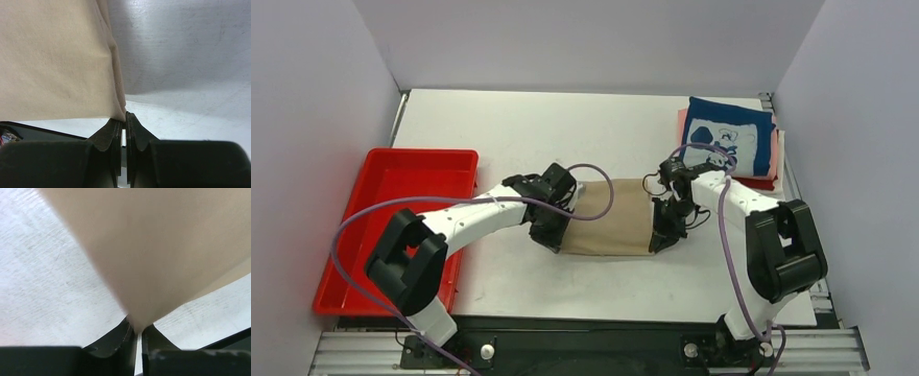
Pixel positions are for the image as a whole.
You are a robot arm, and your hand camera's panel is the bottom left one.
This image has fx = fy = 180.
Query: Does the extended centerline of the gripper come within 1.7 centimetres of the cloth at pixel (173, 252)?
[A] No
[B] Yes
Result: [A] No
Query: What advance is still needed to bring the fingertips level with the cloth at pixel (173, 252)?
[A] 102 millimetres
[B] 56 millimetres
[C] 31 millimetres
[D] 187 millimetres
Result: [B] 56 millimetres
